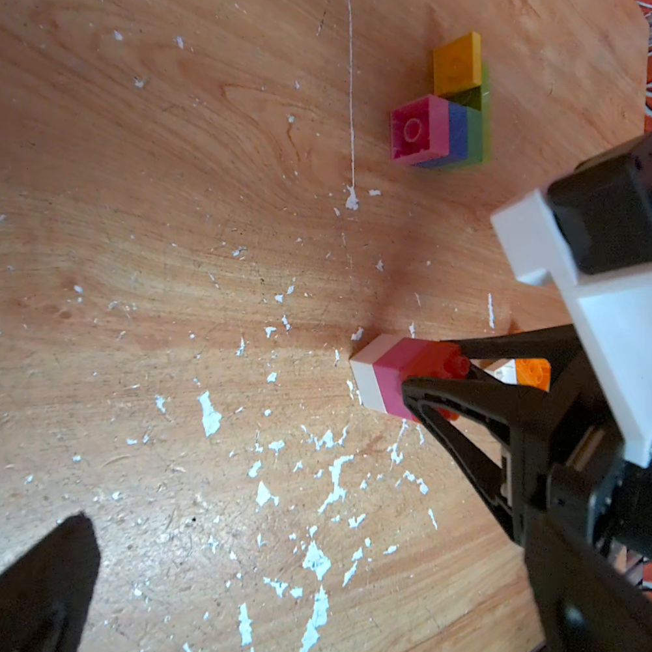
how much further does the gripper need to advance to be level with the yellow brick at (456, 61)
around 269 mm
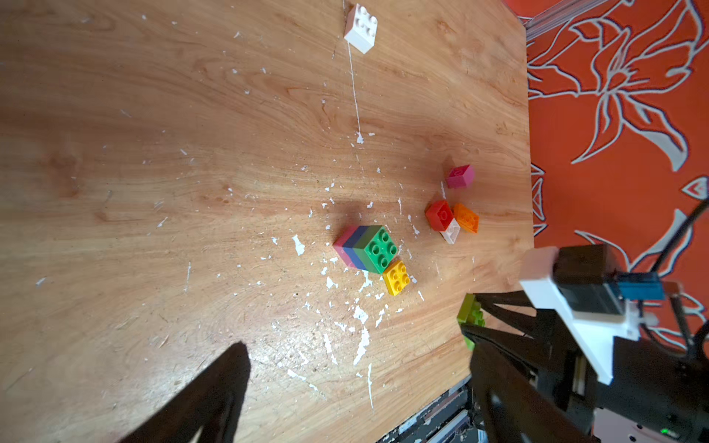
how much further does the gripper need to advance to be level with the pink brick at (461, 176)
around 302 mm
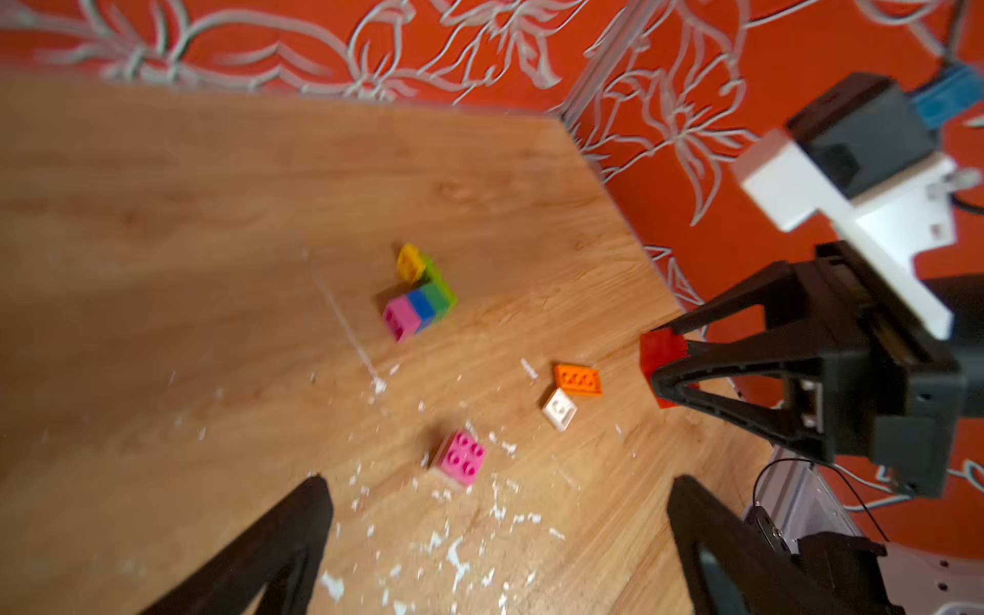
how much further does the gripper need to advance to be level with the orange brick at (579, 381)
around 278 mm
